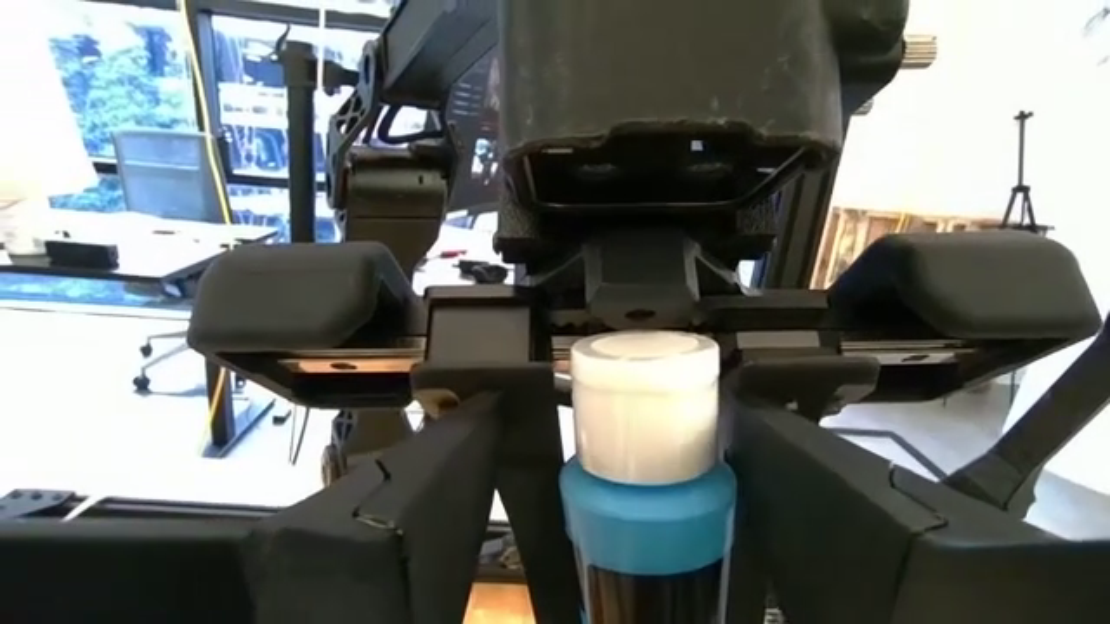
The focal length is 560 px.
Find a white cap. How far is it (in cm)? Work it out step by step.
Pixel: (646, 373)
Edges: (574, 408), (717, 408)
Apparent span = 717 - 574 = 143 px
True span ≈ 2.4 cm
Distance = focal length × true span / apparent span = 560 × 2.4 / 143 = 9.4 cm
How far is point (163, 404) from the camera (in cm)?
239.3
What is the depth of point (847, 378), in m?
0.113
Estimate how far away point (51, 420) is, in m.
2.186
